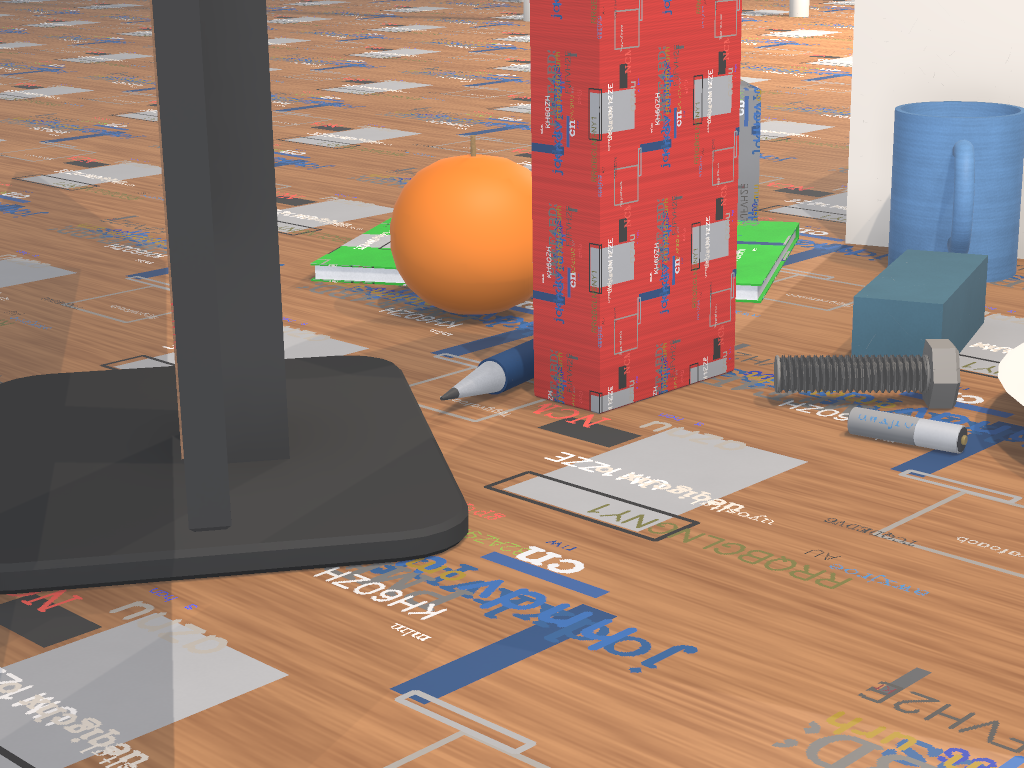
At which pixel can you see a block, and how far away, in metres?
(920,303), 0.745 metres

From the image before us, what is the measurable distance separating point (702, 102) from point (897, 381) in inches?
5.37

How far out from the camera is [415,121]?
1.541 metres

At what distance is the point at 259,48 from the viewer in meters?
0.589

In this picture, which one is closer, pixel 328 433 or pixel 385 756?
pixel 385 756

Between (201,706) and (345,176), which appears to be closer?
(201,706)

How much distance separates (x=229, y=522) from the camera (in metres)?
0.336

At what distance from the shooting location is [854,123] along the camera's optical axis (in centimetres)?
100.0

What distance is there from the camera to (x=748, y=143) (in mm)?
1068

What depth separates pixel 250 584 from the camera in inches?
21.46

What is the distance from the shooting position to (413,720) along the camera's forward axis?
0.456 metres

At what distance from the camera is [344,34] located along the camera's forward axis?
7.767ft

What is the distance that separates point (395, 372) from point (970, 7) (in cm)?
41.6

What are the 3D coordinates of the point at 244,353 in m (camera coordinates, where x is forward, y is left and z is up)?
(0.616, 0.093, 0.011)

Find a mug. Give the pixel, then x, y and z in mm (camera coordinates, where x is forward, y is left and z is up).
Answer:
(958, 181), at (872, -219, 99)

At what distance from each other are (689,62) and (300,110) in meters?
0.961

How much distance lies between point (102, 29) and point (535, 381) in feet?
6.327

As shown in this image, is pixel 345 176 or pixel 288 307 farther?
pixel 345 176

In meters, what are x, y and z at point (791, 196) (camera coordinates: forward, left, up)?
(1.167, -0.184, 0.123)
